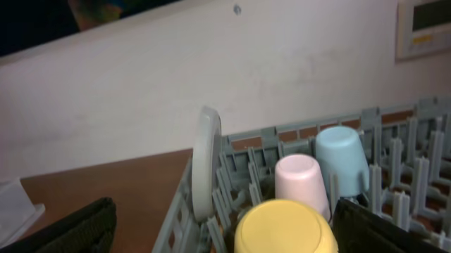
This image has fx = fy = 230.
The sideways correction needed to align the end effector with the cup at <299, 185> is 3.7 in to the right.
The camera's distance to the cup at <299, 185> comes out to 11.3 in.
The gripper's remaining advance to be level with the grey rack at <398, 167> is 8.5 in.
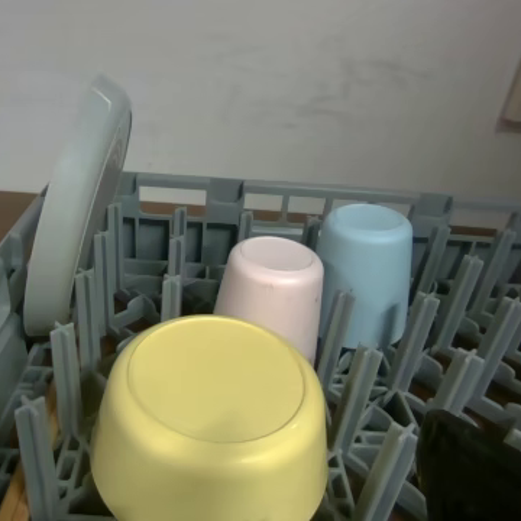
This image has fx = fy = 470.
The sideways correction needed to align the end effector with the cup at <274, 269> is 1.8 in to the right.
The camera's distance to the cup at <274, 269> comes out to 10.7 in.
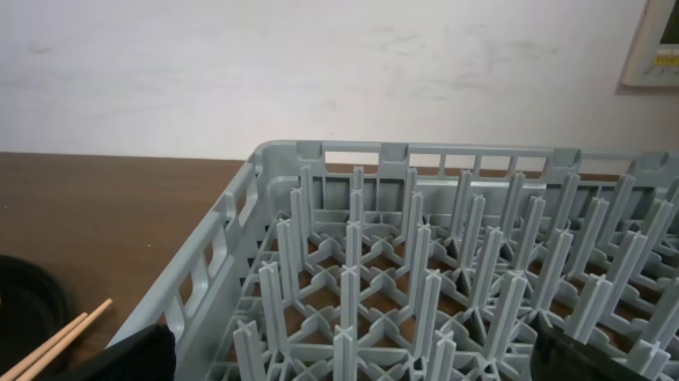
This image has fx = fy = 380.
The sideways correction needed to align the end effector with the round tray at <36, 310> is 10.7 in to the left.
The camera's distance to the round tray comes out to 12.6 in.
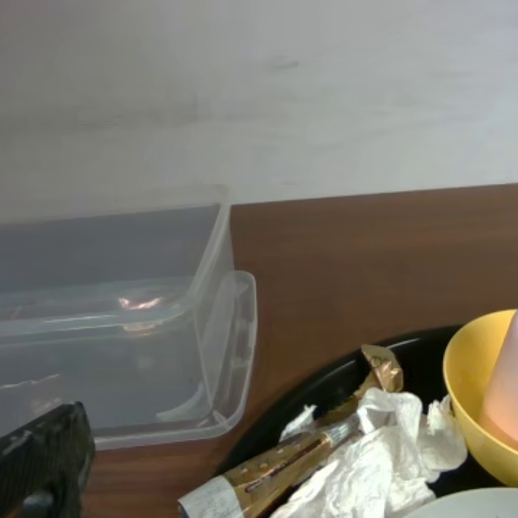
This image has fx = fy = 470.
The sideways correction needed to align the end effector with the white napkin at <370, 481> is 1.0 in to the right.
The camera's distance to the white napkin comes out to 9.1 in.
